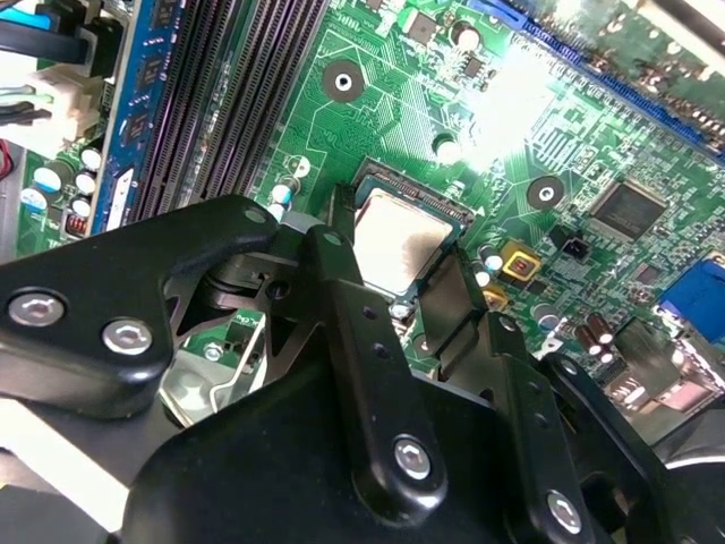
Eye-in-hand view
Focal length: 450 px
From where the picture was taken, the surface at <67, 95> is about 11.2 centimetres away.
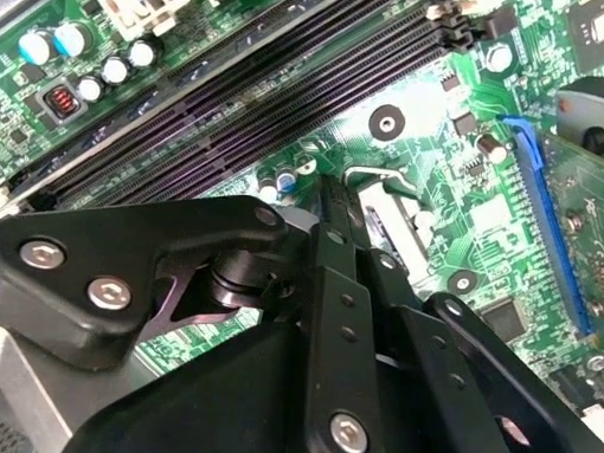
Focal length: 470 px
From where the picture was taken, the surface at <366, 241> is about 13.5 centimetres away.
